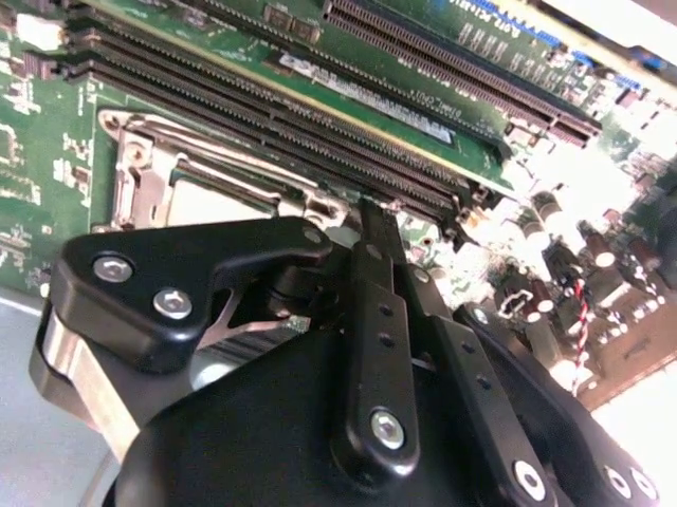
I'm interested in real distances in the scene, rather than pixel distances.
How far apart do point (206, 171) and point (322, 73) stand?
5.8 cm

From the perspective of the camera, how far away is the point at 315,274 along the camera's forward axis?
4.27 inches

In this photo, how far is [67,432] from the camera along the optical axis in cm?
18.1

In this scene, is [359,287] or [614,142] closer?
[359,287]

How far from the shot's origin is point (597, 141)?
0.137 meters

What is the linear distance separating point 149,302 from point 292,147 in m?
0.087

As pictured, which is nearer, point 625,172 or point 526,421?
point 526,421

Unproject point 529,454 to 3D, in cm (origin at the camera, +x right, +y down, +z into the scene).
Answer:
(3.2, 3.4, 6.8)

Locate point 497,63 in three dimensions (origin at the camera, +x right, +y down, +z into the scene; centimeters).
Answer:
(4.9, -5.7, 12.6)

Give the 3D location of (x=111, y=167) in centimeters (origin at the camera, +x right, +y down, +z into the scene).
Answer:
(-8.8, -3.3, 16.2)

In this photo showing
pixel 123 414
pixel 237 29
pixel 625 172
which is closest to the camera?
pixel 123 414

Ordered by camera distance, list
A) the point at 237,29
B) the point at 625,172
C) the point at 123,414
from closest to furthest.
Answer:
the point at 123,414
the point at 237,29
the point at 625,172

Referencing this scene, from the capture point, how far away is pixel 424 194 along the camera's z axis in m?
0.154

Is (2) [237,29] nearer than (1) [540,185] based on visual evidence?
Yes

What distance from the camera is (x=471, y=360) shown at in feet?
0.283

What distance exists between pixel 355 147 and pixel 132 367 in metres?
0.099

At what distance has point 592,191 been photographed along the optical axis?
148 mm

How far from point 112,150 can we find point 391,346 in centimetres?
13.5

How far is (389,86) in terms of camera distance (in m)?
0.132

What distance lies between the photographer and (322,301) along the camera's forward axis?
0.358 feet

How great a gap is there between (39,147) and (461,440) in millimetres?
178

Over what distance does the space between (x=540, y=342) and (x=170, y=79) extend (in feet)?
0.574

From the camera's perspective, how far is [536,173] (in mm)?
146
